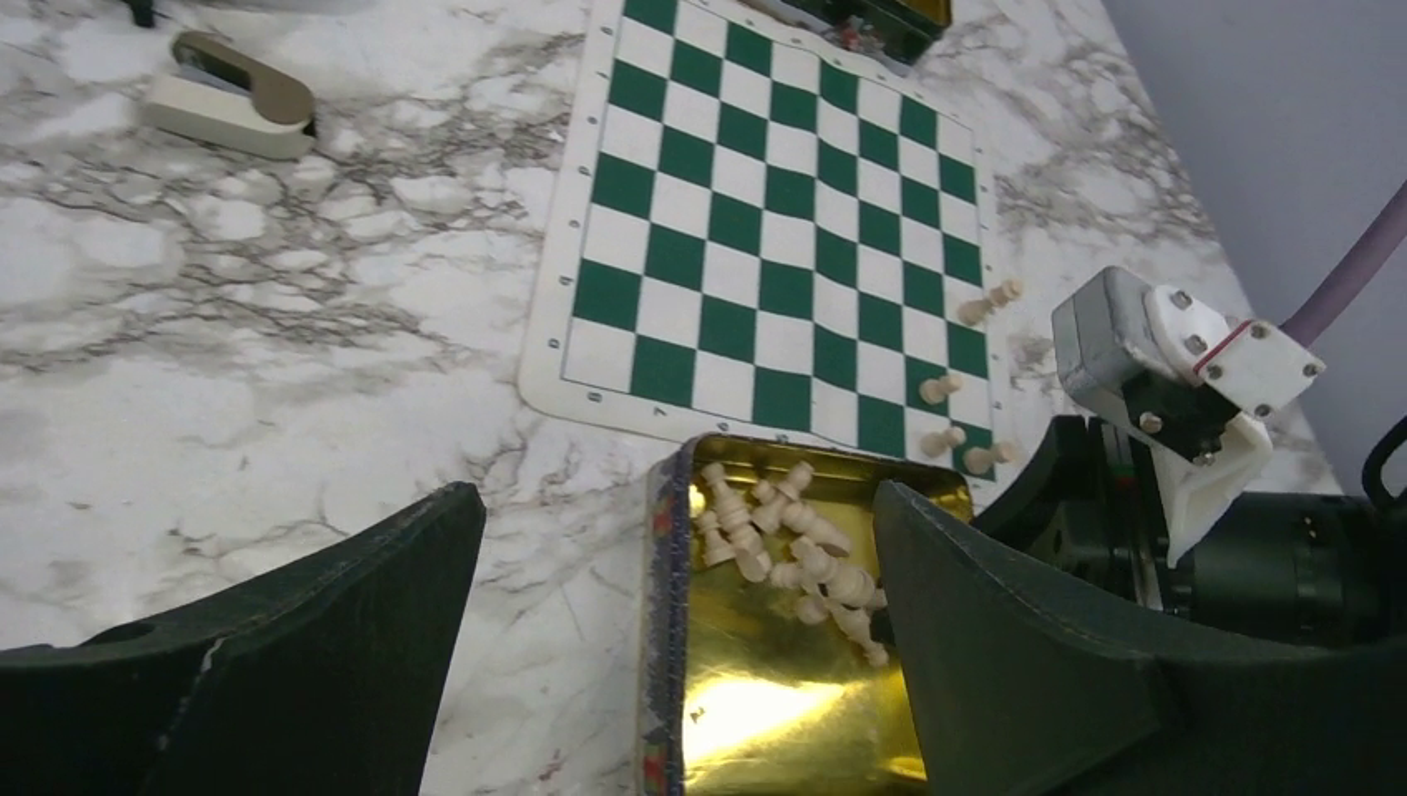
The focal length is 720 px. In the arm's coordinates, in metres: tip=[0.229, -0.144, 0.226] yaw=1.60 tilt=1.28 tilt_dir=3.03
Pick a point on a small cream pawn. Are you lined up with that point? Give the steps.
Small cream pawn: at (939, 440)
Where the gripper would land, going straight down: (501, 603)
Gap right in the picture: about 0.260 m
Gap up in the picture: about 0.109 m
Picture right, in the arm's axes = (cos(yaw), sin(yaw)) = (cos(1.60), sin(1.60)) = (-0.029, 1.000)
Picture up, in the arm's axes = (-sin(yaw), cos(yaw)) = (-1.000, -0.029)
Move = gap right * picture right + gap up * picture up = 0.260 * (-0.029, 1.000) + 0.109 * (-1.000, -0.029) = (-0.117, 0.257) m
Target = tip + move = (0.229, -0.144) + (-0.117, 0.257) = (0.112, 0.113) m
Length of the move = sqrt((-0.117)^2 + 0.257^2) = 0.282 m
Lined up (within 0.02 m)? 0.282 >= 0.02, so no
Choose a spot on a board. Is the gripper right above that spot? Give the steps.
Board: at (764, 266)
Where the gripper would land, going straight down: (501, 603)
Gap right in the picture: about 0.139 m
Gap up in the picture: about 0.210 m
Picture right, in the arm's axes = (cos(yaw), sin(yaw)) = (cos(1.60), sin(1.60)) = (-0.029, 1.000)
Picture up, in the arm's axes = (-sin(yaw), cos(yaw)) = (-1.000, -0.029)
Move = gap right * picture right + gap up * picture up = 0.139 * (-0.029, 1.000) + 0.210 * (-1.000, -0.029) = (-0.214, 0.133) m
Target = tip + move = (0.229, -0.144) + (-0.214, 0.133) = (0.015, -0.011) m
Length of the move = sqrt((-0.214)^2 + 0.133^2) = 0.252 m
Lined up (within 0.02 m)? 0.252 >= 0.02, so no
